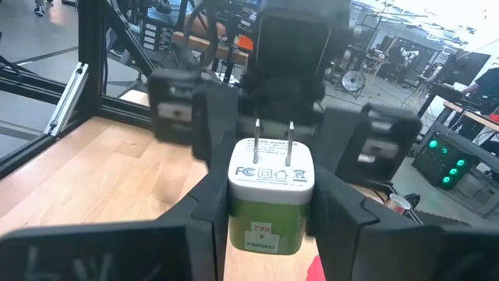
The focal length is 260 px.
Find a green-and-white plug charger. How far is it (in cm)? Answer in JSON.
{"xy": [270, 167], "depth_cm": 9.6}
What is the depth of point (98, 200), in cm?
36.3
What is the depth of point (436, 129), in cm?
344.5
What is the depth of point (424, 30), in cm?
416.6
